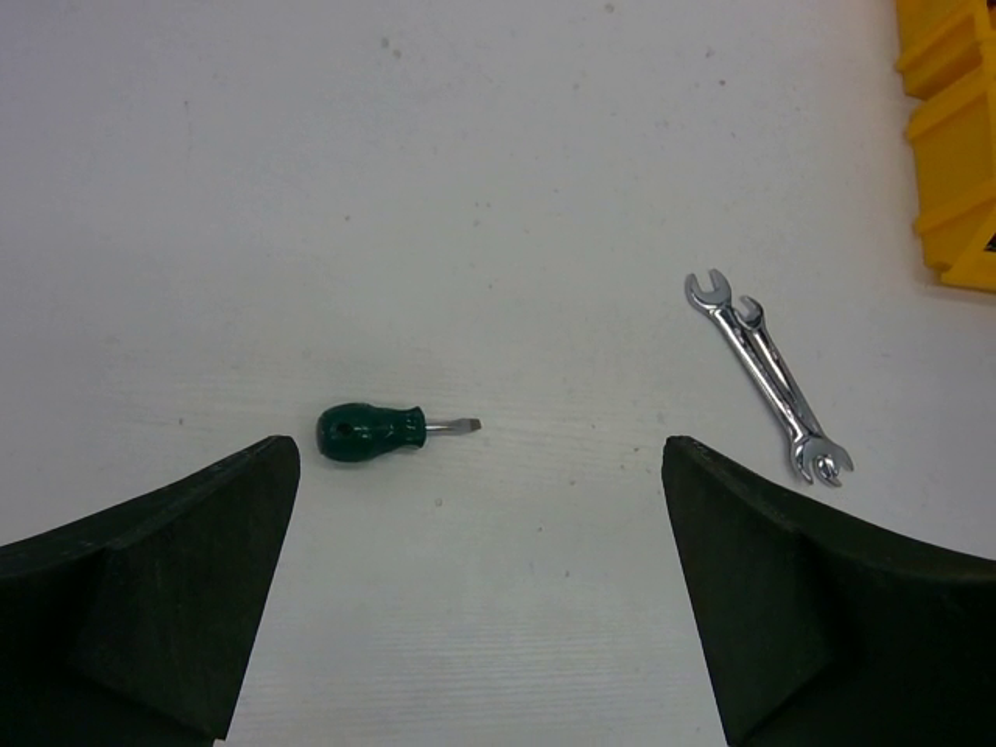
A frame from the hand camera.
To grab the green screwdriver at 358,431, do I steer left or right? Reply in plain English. The green screwdriver at 358,431 lies to the gripper's left.
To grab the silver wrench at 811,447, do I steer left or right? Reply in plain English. The silver wrench at 811,447 lies to the gripper's right.
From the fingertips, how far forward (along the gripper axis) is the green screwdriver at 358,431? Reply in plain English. Depth-wise, along the approach, the green screwdriver at 358,431 lies in front of the fingers by 10.6 cm.
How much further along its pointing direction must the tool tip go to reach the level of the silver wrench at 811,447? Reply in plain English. The approach-axis offset between the TCP and the silver wrench at 811,447 is 14.9 cm.
